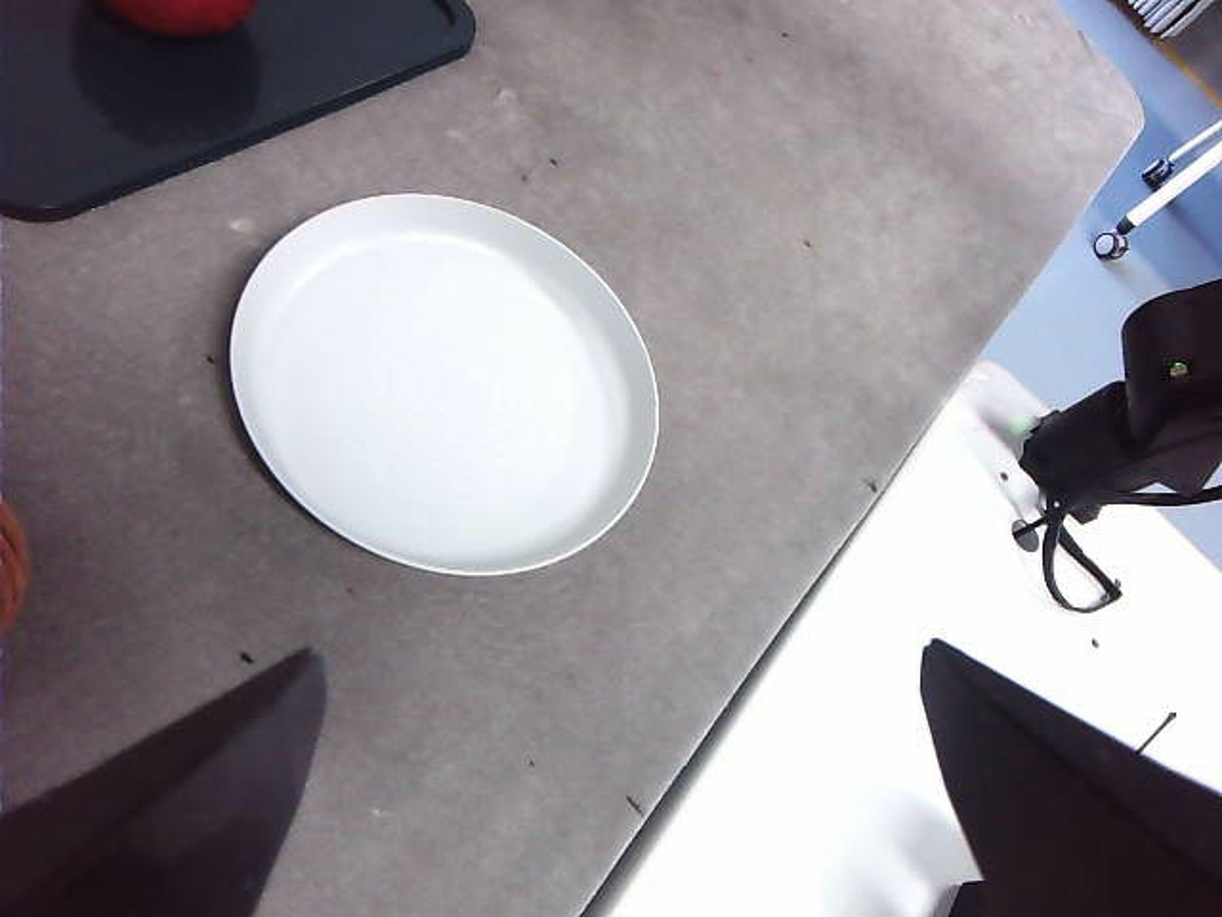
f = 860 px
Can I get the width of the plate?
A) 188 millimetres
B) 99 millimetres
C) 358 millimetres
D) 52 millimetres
A) 188 millimetres
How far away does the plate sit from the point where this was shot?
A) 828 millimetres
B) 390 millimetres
B) 390 millimetres
